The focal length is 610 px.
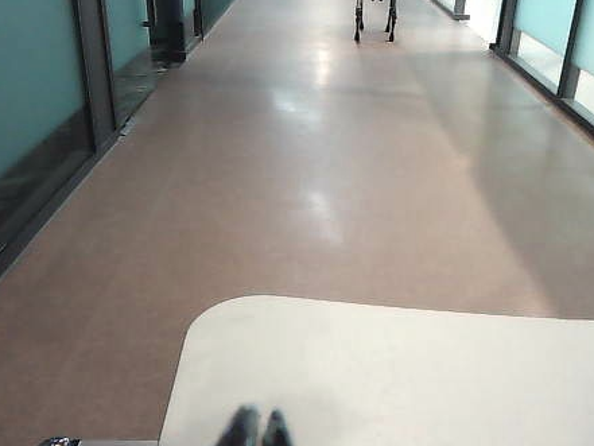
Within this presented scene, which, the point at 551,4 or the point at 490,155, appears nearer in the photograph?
the point at 490,155

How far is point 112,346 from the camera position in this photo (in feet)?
5.26

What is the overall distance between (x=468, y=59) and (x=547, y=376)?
4516 millimetres

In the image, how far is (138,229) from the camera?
2.16m

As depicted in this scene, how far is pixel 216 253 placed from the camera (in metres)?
2.01

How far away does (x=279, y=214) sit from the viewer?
89.16 inches

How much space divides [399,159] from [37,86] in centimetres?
151.5

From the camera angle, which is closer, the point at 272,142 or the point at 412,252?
the point at 412,252

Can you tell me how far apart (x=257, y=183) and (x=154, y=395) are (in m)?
1.21

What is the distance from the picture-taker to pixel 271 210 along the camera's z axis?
2.30 metres

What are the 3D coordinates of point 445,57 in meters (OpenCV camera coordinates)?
(1.137, -1.273, 4.602)

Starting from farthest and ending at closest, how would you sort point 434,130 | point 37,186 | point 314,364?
point 434,130 → point 37,186 → point 314,364

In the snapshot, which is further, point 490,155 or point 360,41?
point 360,41

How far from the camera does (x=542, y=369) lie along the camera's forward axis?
376 mm

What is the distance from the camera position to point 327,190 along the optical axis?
2.45 metres

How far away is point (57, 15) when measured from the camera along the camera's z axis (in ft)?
7.56

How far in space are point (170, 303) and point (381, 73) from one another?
2.84m

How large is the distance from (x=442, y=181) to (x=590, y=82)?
137.8 centimetres

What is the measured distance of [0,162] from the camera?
1971 mm

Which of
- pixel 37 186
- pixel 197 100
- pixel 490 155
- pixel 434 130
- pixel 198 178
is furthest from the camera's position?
pixel 197 100

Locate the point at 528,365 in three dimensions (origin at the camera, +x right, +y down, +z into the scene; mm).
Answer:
(143, 88, 378)

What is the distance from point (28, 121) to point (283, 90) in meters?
1.84

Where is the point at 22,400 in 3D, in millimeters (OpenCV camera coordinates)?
(-623, 402, 1446)
